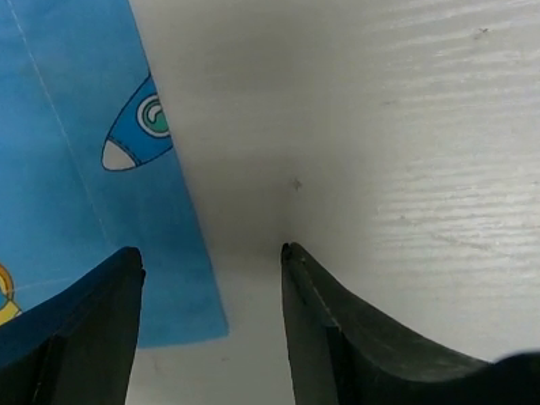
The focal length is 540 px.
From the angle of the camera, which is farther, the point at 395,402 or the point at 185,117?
the point at 185,117

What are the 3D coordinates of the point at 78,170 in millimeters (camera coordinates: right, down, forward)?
(-53, -9, 146)

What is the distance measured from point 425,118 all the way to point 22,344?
10.2 cm

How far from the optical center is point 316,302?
0.100m

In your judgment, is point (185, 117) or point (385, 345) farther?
point (185, 117)

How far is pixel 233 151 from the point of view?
140mm

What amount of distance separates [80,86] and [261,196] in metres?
0.055

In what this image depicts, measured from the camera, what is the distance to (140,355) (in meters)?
0.175

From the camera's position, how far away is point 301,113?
13.5cm

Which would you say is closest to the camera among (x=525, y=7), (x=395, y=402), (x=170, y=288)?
(x=395, y=402)

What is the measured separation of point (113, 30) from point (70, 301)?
0.067m

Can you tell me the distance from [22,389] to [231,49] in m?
0.090

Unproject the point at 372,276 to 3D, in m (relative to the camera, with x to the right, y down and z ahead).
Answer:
(0.028, 0.021, 0.155)

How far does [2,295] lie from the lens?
0.551 ft

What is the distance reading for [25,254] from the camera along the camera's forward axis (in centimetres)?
15.9

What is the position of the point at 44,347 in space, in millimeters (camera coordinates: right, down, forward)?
(-33, 21, 78)

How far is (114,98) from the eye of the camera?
13.5 cm

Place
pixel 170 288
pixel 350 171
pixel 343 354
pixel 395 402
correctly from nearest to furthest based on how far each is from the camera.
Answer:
pixel 395 402 < pixel 343 354 < pixel 350 171 < pixel 170 288

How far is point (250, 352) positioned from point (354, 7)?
0.106 meters

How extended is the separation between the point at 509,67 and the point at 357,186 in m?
0.045

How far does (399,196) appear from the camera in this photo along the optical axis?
14.3 cm

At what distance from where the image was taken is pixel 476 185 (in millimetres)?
140

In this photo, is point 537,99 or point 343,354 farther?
point 537,99
